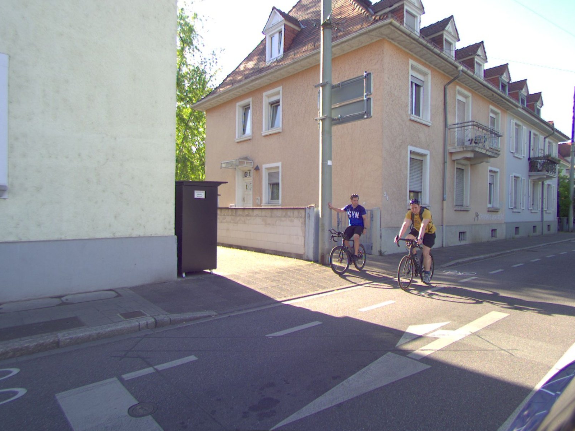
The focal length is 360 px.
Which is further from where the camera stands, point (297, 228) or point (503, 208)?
point (503, 208)

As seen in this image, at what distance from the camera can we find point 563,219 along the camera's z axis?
114 ft

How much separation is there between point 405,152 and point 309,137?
12.3 ft

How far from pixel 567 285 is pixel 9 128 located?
430 inches

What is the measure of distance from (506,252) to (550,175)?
15391 mm

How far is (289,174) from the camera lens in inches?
615

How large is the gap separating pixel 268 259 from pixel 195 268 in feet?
9.13

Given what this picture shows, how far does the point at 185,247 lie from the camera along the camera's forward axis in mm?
7295

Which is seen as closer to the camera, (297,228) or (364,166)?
(297,228)

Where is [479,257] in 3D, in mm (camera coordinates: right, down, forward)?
(6559, 1382, 12741)

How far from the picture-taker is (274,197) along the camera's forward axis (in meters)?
17.0

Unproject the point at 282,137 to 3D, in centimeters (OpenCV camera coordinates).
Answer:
(-24, -337, 1590)

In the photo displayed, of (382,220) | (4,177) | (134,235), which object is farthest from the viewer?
(382,220)

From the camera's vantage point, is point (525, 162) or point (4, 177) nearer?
point (4, 177)

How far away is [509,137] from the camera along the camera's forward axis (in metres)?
21.2

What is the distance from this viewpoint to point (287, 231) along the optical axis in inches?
424

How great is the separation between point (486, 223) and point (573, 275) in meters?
9.96

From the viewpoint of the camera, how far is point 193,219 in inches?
294

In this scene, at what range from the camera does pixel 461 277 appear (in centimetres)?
888

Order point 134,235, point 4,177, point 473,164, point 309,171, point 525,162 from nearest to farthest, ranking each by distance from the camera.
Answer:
point 4,177 < point 134,235 < point 309,171 < point 473,164 < point 525,162

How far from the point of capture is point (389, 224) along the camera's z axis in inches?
497

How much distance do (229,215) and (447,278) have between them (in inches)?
292

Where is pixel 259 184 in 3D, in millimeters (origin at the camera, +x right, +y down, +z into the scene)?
(-1369, -1445, 17098)
